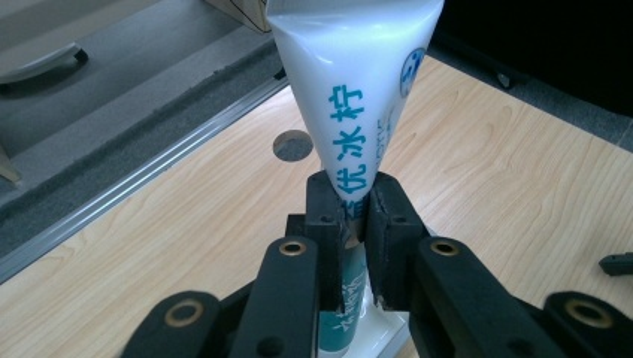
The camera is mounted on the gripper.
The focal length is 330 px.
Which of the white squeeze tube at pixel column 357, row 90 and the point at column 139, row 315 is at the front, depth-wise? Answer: the white squeeze tube at pixel column 357, row 90
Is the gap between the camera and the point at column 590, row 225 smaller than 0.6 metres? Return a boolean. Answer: true
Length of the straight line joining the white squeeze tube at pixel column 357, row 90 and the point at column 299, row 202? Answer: 0.283 metres
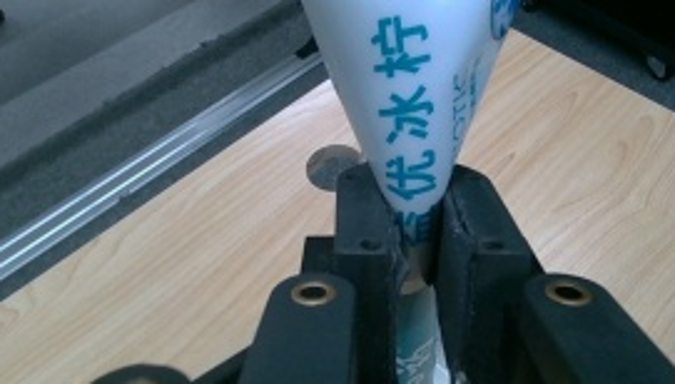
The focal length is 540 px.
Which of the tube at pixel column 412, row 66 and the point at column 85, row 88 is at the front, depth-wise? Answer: the tube at pixel column 412, row 66
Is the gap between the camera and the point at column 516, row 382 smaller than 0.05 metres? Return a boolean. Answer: false
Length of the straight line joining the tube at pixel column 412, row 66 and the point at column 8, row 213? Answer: 1.350 metres
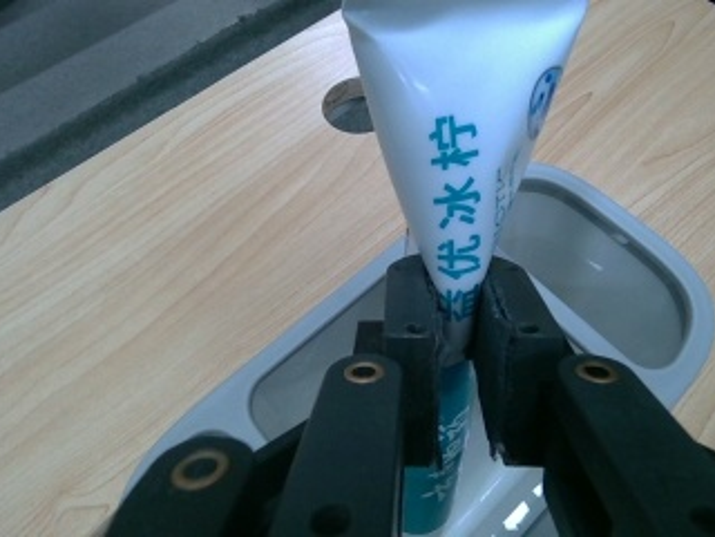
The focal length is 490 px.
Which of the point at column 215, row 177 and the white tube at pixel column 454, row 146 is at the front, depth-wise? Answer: the white tube at pixel column 454, row 146
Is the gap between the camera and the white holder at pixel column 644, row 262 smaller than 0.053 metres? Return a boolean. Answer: false
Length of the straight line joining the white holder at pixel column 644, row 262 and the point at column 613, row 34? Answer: 0.269 metres
